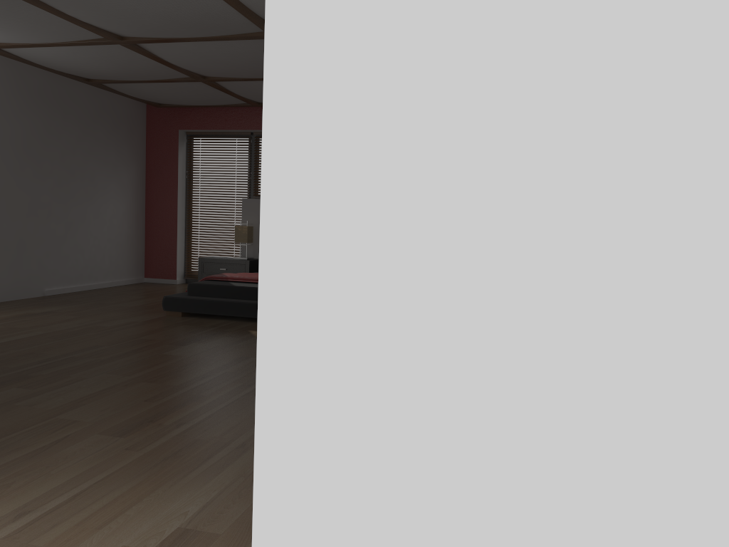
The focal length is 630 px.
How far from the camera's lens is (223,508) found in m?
2.04

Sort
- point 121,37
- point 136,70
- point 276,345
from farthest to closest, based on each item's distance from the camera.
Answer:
point 136,70, point 121,37, point 276,345

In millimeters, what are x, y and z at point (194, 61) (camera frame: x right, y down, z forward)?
(-1537, -1917, 5713)

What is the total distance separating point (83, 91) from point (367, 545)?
24.1 feet

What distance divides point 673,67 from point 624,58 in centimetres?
9

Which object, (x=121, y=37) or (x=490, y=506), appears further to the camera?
(x=121, y=37)

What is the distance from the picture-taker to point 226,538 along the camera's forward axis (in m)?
1.85

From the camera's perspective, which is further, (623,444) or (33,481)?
(33,481)

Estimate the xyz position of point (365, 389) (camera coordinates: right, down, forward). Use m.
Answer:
(0.00, 0.27, 1.45)

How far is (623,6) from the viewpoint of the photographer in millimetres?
1263

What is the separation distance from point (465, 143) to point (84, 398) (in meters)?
2.62

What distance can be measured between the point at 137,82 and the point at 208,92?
2.52 feet

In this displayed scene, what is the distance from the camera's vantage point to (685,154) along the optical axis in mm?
1253

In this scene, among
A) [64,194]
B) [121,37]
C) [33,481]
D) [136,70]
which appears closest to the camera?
[33,481]

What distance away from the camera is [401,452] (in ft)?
4.71

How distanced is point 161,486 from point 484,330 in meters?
1.41

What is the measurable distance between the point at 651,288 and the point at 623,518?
49cm

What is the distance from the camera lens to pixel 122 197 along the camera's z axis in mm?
8234

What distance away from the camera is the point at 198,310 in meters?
5.82

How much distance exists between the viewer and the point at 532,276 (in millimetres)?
1341

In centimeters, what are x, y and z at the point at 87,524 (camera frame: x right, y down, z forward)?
(-83, 76, 190)

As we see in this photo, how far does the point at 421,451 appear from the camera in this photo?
143cm

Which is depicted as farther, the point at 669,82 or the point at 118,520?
the point at 118,520
